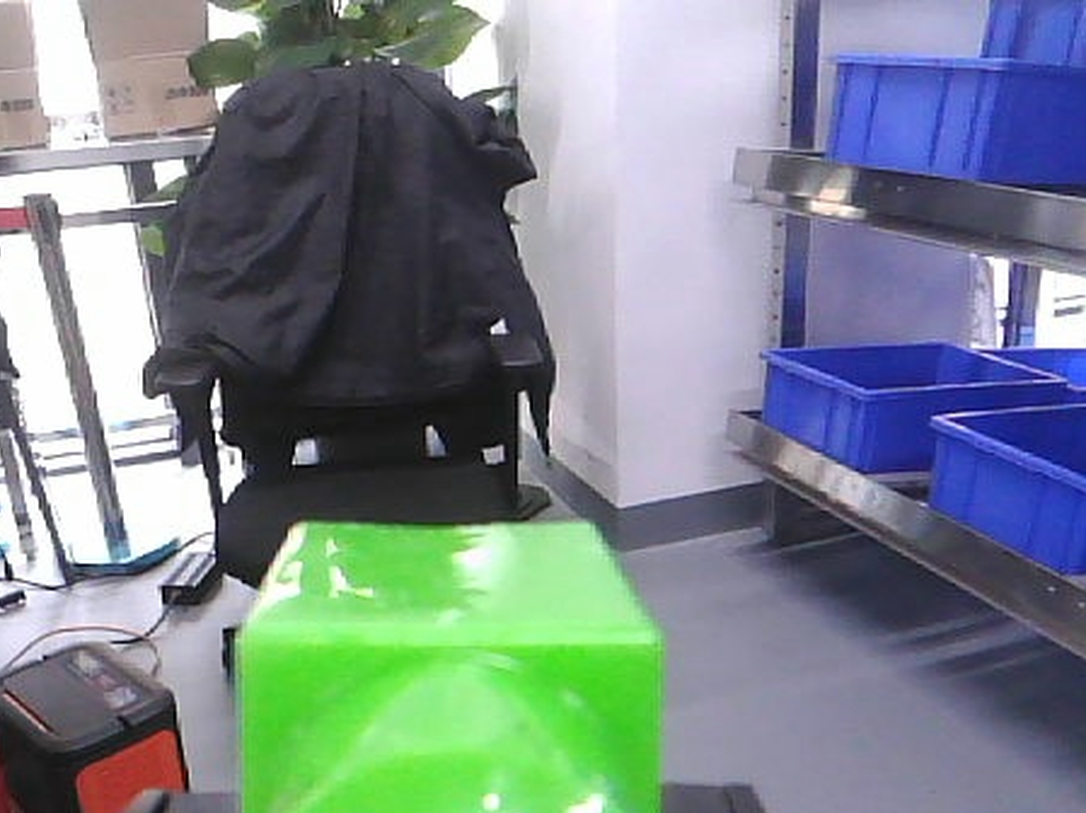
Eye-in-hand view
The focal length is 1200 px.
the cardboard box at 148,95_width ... 0.22 m
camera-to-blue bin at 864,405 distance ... 2.12 m
